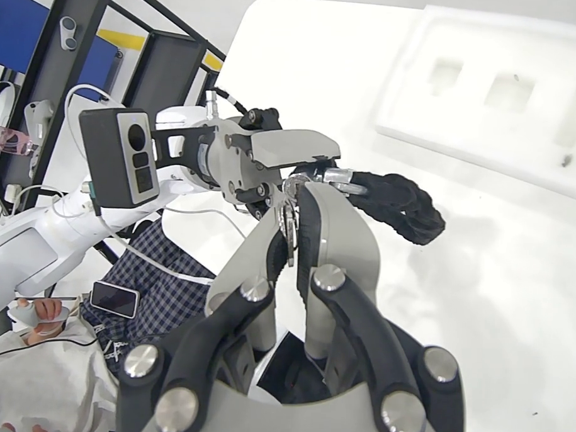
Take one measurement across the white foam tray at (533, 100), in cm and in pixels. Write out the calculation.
Actual span: about 20.9 cm
Edge pixels: (491, 168), (536, 19)
Span in the image = sqrt((536 - 491)^2 + (168 - 19)^2) = 156 px
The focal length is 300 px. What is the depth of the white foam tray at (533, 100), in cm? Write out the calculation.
Depth = focal length * actual span / span in the image = 300 * 20.9 / 156 = 40.2 cm
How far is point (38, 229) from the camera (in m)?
0.336
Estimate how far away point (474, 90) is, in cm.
41.5
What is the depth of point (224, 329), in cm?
7.4
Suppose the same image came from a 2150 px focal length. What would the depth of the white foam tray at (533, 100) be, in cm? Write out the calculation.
Depth = focal length * actual span / span in the image = 2150 * 20.9 / 156 = 288.0 cm
